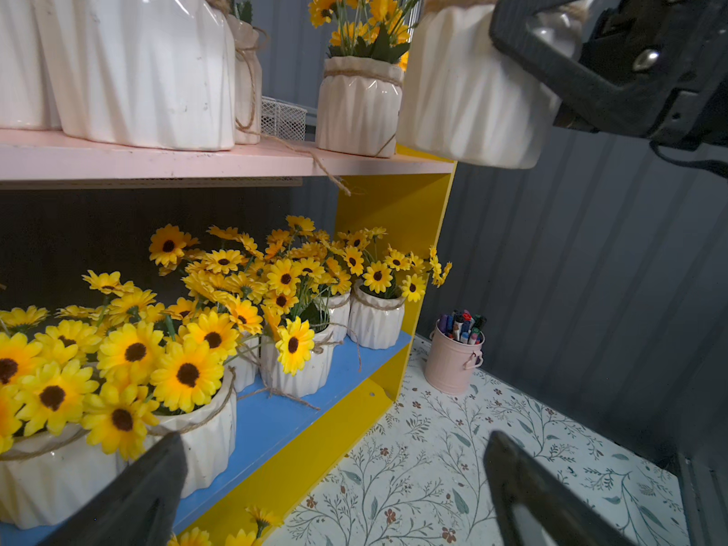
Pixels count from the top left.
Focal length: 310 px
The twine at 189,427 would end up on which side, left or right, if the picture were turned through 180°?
right
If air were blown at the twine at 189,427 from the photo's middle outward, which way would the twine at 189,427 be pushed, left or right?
left
